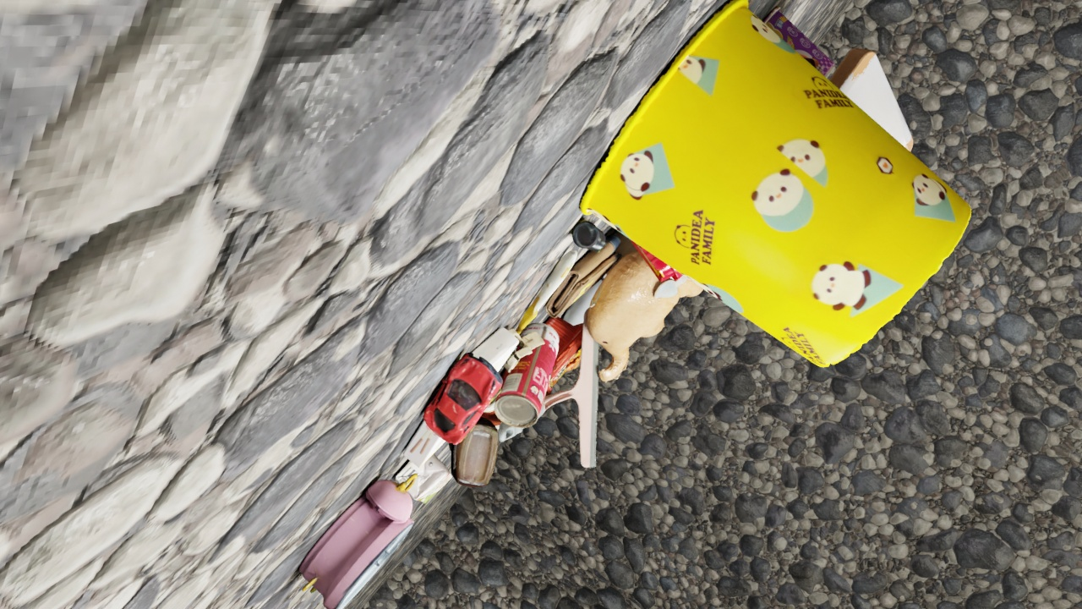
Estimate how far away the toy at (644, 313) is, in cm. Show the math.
Opposite edges: (695, 280), (599, 378)
True span ≈ 18.9 cm
Apparent span = sqrt((695 - 599)^2 + (378 - 280)^2) = 137 px
Focal length ≈ 780 px
Depth = focal length * true span / apparent span = 780 * 18.9 / 137 = 107.6 cm
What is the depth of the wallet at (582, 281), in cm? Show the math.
Opposite edges: (546, 312), (620, 238)
True span ≈ 13.7 cm
Apparent span = sqrt((620 - 546)^2 + (312 - 238)^2) = 105 px
Depth = focal length * true span / apparent span = 780 * 13.7 / 105 = 101.8 cm
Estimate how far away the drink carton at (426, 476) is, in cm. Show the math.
Opposite edges: (408, 493), (440, 461)
True span ≈ 5.6 cm
Apparent span = sqrt((440 - 408)^2 + (493 - 461)^2) = 45 px
Depth = focal length * true span / apparent span = 780 * 5.6 / 45 = 97.1 cm
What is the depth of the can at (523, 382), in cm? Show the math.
Opposite edges: (552, 327), (510, 426)
True span ≈ 12.9 cm
Apparent span = sqrt((552 - 510)^2 + (426 - 327)^2) = 108 px
Depth = focal length * true span / apparent span = 780 * 12.9 / 108 = 93.2 cm
